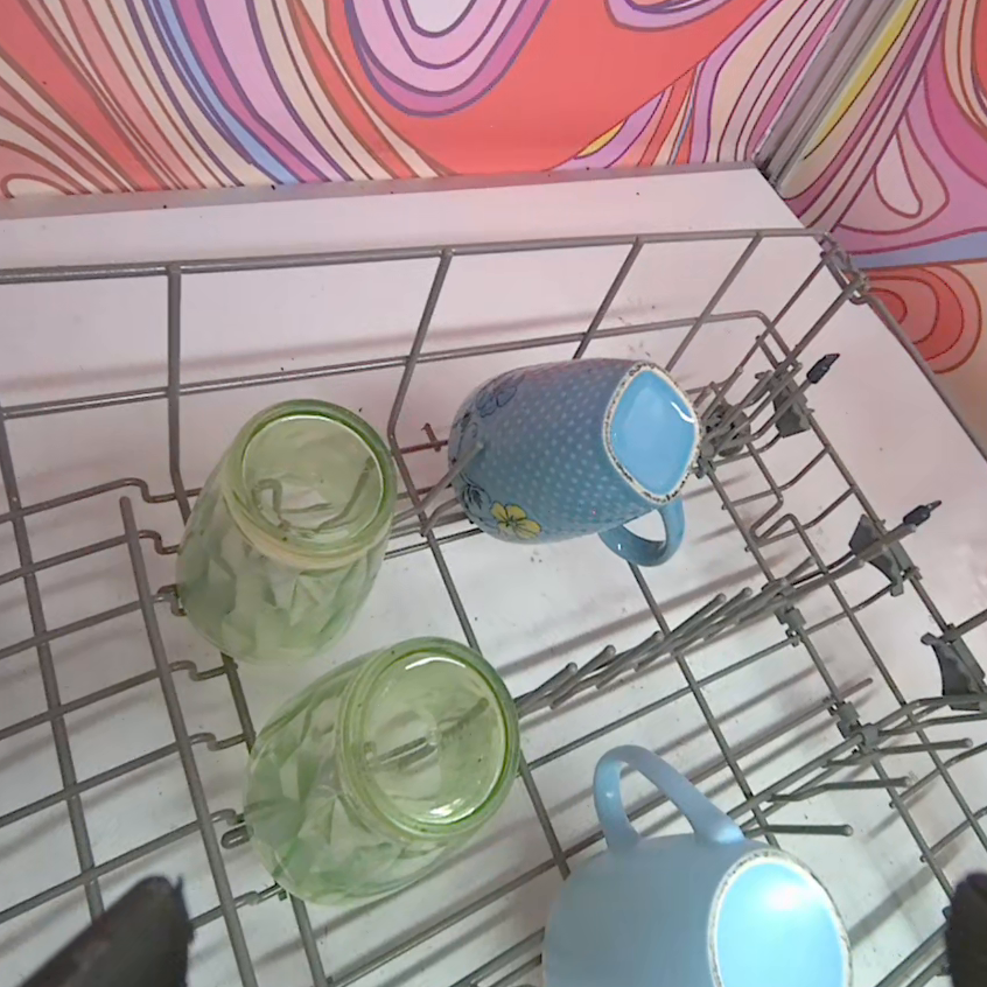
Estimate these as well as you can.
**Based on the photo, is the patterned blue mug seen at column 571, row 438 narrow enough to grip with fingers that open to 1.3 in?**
no

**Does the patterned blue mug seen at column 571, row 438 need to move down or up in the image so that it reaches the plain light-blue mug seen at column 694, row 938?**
down

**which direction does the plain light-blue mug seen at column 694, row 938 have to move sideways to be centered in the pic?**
left

